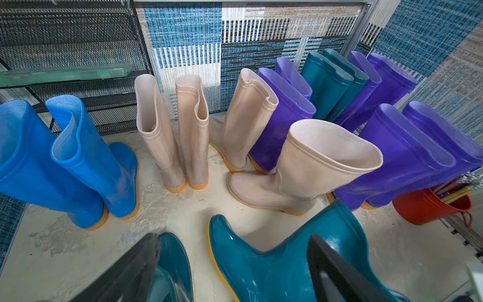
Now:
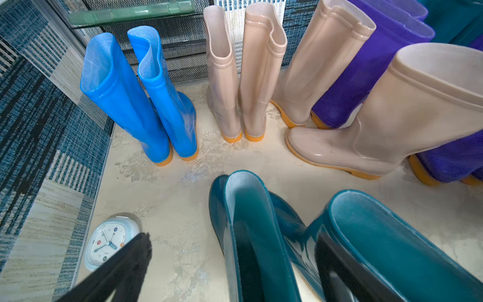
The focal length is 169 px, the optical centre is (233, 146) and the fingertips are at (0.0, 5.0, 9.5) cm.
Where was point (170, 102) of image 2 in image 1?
[93, 174]
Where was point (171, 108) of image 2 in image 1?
[95, 179]
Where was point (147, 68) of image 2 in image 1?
[63, 147]
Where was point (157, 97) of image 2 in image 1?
[76, 173]
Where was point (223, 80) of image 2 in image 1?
[153, 148]
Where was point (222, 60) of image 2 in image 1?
[149, 133]
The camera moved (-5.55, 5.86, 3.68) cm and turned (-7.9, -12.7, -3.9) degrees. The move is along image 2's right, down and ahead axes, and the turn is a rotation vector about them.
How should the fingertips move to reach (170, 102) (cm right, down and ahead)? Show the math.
In image 1: (93, 174)
Lens distortion: small, but non-square pixels can throw off triangulation
Depth by eye ~ 28.1 cm
Right of the camera ~ -10.5 cm
Down from the camera ~ -6.9 cm
Offset = (right, down, depth) - fingertips = (-10.5, -6.9, 28.1) - (0.0, 5.0, 9.5) = (-10.5, -11.9, 18.6) cm
Is that point where the fingertips would close? no
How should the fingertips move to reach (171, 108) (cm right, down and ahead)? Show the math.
In image 1: (95, 179)
Lens distortion: small, but non-square pixels can throw off triangulation
Depth by eye ~ 29.0 cm
Right of the camera ~ -10.7 cm
Down from the camera ~ -6.2 cm
Offset = (right, down, depth) - fingertips = (-10.7, -6.2, 29.0) - (0.0, 5.0, 9.5) = (-10.7, -11.2, 19.5) cm
Is that point where the fingertips would close? no
